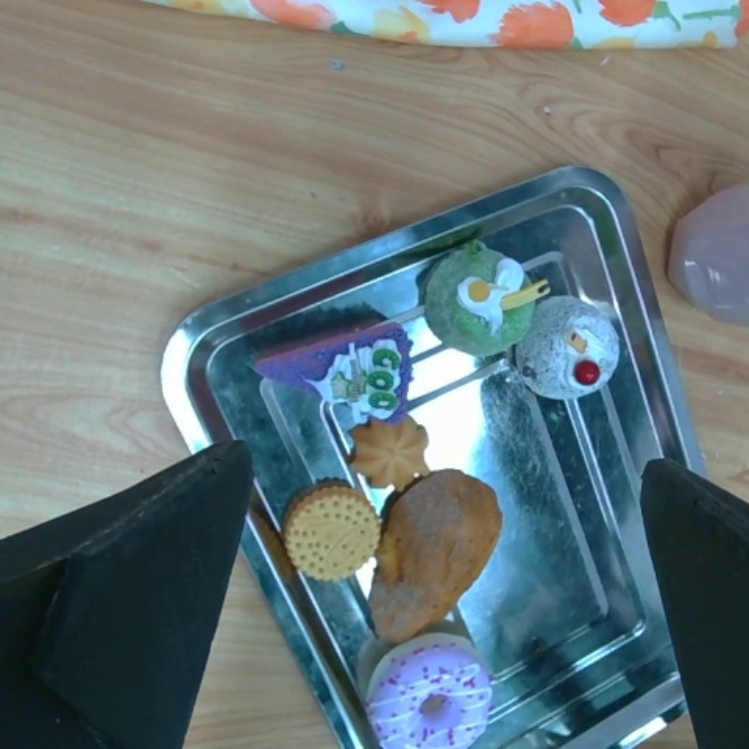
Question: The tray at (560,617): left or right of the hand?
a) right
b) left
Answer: a

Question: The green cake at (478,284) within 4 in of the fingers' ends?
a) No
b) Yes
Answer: a

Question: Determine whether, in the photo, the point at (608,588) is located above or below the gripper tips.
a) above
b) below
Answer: b

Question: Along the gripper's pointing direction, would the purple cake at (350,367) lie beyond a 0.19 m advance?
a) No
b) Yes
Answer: a

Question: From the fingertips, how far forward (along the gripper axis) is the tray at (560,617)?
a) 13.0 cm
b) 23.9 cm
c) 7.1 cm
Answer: c

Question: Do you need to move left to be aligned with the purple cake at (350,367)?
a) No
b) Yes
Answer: b

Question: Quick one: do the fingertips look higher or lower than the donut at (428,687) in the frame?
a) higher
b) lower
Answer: a

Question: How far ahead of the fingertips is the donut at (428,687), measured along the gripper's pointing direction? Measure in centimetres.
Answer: 2.1 cm.

